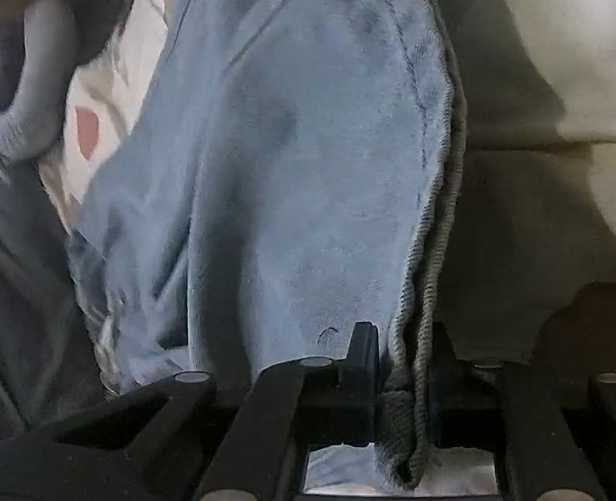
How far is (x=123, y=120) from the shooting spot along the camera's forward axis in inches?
26.62

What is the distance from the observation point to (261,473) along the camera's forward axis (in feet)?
0.210

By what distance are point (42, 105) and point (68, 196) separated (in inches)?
5.52

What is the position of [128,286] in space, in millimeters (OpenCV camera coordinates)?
(-213, 44, 651)

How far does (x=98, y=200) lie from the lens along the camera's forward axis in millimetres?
687

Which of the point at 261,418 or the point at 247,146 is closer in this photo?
the point at 261,418

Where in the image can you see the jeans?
(299, 110)

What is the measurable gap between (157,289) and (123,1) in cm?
47.9

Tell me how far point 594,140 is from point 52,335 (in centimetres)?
88.3

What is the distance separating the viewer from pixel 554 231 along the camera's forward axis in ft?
0.584

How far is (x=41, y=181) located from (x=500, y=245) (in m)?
0.849

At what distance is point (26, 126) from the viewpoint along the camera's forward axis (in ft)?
2.498

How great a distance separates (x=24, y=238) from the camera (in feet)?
2.806

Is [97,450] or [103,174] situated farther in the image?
[103,174]

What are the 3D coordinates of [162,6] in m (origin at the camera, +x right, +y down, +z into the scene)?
(-0.158, -0.245, 0.539)

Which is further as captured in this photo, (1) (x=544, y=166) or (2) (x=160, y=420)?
(1) (x=544, y=166)

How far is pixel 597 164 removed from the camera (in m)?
0.162

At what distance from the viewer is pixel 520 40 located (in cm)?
17.7
